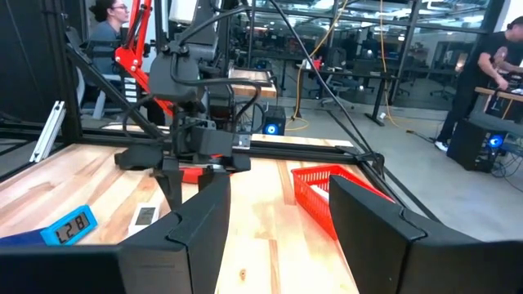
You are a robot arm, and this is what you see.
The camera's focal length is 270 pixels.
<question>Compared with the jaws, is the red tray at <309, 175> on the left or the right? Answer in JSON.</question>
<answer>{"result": "right"}</answer>
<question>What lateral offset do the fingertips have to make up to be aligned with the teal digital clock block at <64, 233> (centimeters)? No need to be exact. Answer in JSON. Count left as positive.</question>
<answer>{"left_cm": 26}</answer>
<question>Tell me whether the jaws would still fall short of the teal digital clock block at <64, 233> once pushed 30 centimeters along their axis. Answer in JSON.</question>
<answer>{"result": false}</answer>
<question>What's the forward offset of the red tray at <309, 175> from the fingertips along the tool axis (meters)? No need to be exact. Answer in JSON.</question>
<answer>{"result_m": 0.36}</answer>
